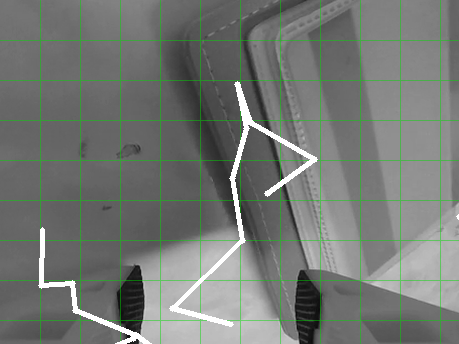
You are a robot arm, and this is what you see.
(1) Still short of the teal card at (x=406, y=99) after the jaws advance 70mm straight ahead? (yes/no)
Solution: No.
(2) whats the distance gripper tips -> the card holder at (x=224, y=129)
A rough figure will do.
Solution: 37mm.
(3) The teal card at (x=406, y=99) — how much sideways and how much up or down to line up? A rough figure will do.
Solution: Right 51mm and up 35mm.
